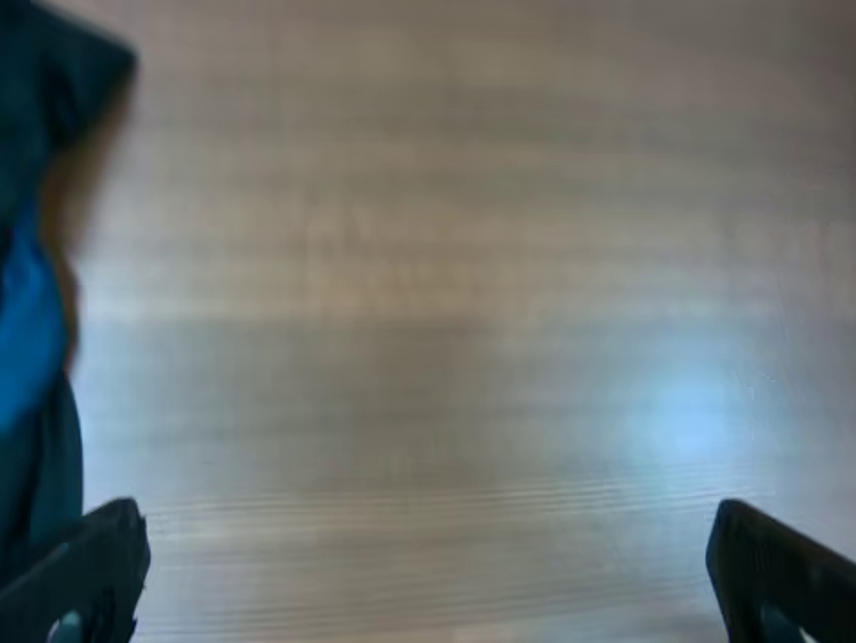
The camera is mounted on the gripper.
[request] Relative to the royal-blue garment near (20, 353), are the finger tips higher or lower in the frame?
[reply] In the frame, the finger tips appear lower than the royal-blue garment near (20, 353).
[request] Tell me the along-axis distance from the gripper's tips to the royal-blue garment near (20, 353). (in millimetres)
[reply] 230 mm.
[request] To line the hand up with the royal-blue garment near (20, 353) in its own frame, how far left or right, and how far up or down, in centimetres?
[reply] Move the gripper 24.7 cm to the left and 9.6 cm down.
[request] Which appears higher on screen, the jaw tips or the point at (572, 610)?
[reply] The jaw tips are higher in the photo.
